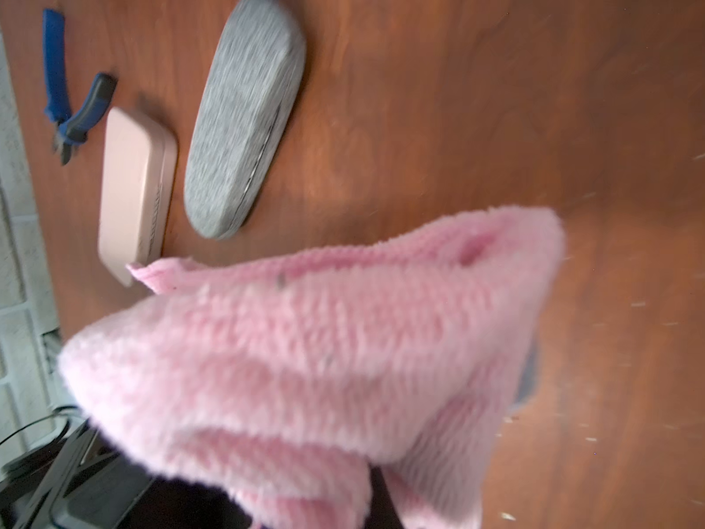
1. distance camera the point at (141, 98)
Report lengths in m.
About 0.274 m.
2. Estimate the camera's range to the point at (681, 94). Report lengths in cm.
About 13.0 cm.
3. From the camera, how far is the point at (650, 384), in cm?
About 15.3 cm.
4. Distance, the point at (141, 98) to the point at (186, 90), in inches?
About 2.6 in.
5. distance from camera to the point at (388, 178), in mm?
About 189 mm.
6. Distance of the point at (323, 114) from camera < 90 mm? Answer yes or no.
No.
